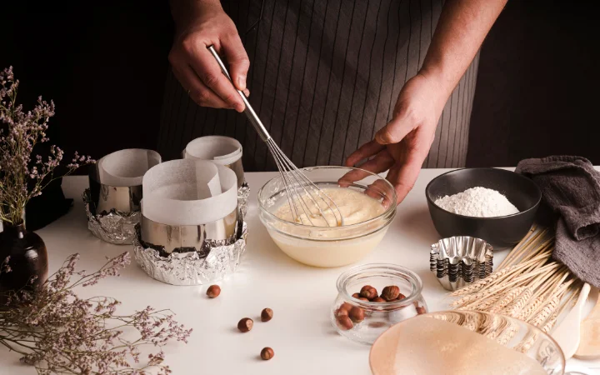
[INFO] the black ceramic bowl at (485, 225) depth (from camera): 125 centimetres
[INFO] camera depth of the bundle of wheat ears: 119 centimetres
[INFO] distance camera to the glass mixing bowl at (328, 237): 122 centimetres
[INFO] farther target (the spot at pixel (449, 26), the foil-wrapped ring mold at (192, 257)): the spot at pixel (449, 26)
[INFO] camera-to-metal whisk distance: 138 centimetres
